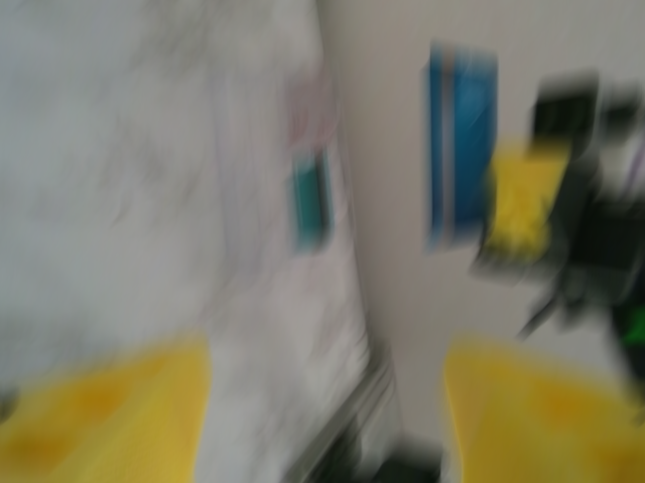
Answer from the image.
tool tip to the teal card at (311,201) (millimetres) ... 317
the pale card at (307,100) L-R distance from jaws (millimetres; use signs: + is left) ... 22
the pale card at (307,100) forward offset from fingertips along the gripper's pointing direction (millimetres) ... 373
